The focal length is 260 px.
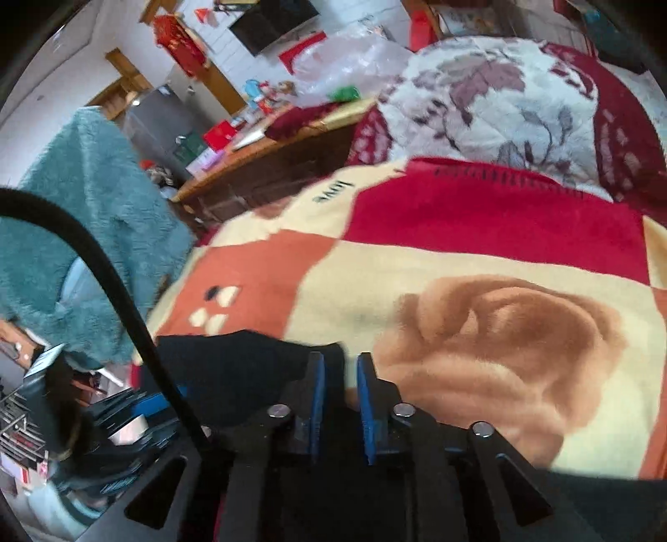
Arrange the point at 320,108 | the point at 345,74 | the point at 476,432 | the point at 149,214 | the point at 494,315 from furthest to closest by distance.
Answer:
the point at 320,108
the point at 345,74
the point at 149,214
the point at 494,315
the point at 476,432

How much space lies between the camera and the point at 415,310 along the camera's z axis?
0.553 ft

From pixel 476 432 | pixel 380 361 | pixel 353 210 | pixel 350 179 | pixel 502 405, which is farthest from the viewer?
pixel 350 179

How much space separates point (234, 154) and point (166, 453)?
3.778 feet

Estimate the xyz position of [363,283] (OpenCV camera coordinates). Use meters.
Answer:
(0.022, -0.008, 0.199)

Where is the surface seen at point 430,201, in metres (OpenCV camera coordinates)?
(0.087, -0.084, 0.213)

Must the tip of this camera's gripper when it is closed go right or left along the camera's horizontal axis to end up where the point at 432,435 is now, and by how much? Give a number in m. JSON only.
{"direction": "right", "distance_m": 0.027}

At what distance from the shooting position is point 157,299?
40.6cm

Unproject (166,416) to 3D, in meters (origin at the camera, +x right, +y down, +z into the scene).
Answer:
(-0.152, 0.110, 0.175)

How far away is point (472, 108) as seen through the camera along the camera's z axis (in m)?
0.224

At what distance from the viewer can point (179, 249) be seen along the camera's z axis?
42.4cm

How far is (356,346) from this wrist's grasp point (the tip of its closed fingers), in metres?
0.057

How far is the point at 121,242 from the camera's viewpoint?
354mm

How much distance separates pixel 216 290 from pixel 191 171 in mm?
1506

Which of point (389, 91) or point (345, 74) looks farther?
point (345, 74)

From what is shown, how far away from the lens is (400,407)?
0.078 m

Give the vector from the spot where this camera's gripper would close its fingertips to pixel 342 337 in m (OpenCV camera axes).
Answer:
(0.004, -0.004, 0.063)

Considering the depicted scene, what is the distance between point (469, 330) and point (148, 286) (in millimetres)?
503

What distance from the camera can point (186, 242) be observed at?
0.441 metres

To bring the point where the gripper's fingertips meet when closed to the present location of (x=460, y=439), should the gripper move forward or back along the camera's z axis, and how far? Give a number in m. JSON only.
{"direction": "back", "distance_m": 0.065}

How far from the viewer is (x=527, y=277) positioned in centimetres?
14.9

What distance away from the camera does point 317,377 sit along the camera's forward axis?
99 mm

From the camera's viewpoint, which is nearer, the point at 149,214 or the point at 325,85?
the point at 149,214

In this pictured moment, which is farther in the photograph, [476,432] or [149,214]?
[149,214]

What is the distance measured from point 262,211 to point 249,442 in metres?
0.387

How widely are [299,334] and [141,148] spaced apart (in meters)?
2.916

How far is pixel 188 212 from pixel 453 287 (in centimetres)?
163.4
